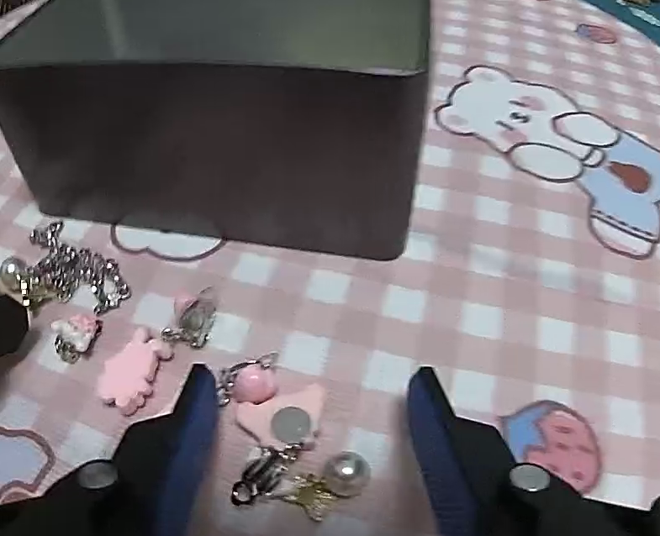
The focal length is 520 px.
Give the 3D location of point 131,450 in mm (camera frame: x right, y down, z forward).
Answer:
(-36, 34, 87)

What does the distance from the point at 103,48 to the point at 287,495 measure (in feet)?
0.428

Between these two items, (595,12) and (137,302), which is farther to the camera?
(595,12)

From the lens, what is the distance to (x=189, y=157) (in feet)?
0.477

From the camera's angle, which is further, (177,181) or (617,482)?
(177,181)

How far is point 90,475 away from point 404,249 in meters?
0.121

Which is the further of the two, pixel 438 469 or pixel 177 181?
pixel 177 181

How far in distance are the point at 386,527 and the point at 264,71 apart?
0.115 metres

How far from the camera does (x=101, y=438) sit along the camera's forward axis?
0.127 metres

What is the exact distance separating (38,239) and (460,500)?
167 millimetres

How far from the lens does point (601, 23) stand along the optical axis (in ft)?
0.972

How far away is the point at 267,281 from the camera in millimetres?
162

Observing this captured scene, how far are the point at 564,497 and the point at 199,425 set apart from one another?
0.073 m

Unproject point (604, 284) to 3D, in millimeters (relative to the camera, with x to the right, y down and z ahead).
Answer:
(94, 6, 160)

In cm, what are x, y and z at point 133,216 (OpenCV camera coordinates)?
(-6.8, -1.8, 17.1)

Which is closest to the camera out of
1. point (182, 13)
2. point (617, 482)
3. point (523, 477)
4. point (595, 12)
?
point (523, 477)

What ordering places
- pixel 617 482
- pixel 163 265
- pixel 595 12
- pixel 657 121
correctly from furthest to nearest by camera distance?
pixel 595 12, pixel 657 121, pixel 163 265, pixel 617 482

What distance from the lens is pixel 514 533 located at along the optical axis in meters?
0.069

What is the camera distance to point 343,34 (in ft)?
0.421

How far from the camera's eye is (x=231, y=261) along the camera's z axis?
16.7 cm

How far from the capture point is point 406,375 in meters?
0.142

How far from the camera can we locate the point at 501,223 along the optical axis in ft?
0.584

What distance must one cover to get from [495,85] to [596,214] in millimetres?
91
